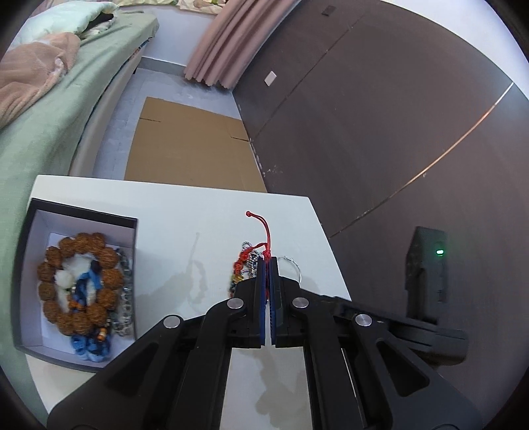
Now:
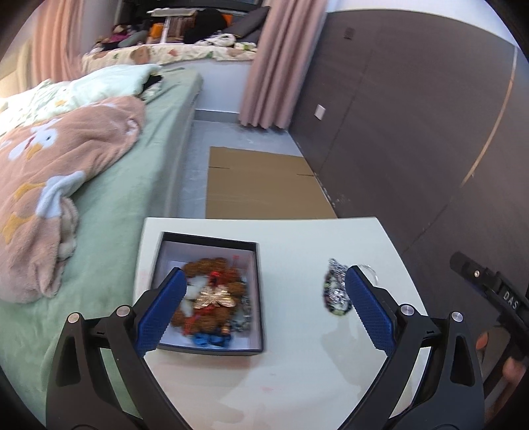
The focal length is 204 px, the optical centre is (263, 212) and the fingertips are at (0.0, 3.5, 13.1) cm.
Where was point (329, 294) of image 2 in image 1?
[236, 290]
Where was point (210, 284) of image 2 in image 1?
[90, 267]
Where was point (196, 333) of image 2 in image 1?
[72, 334]
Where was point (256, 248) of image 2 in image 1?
[135, 225]
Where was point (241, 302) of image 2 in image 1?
[120, 296]
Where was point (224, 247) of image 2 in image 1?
[100, 221]
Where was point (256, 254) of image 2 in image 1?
[135, 233]
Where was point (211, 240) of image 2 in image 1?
[86, 212]
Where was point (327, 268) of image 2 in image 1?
[239, 255]
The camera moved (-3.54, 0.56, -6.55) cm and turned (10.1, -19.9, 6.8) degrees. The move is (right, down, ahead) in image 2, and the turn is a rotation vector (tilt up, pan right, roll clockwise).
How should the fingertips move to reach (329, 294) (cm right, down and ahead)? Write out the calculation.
Same point in image 1: (236, 290)
Lens distortion: too large to triangulate
Depth by eye ≈ 25.6 cm
Right of the camera ≈ 9.1 cm
Down from the camera ≈ 11.5 cm
From the fingertips = (right, down, depth) - fingertips = (9.1, 11.5, 25.6) - (0.0, 3.5, 13.1) = (9.1, 8.0, 12.5) cm
Would the fingertips close on that exact spot? no
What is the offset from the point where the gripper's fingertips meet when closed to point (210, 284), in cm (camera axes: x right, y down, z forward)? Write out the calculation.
Same point in image 1: (90, 267)
Lens distortion: too large to triangulate
Depth by eye ≈ 21.0 cm
Right of the camera ≈ -6.0 cm
Down from the camera ≈ 8.0 cm
From the fingertips = (right, down, depth) - fingertips = (-6.0, 8.0, 21.0) - (0.0, 3.5, 13.1) = (-6.0, 4.5, 7.9) cm
Would the fingertips close on that exact spot? no
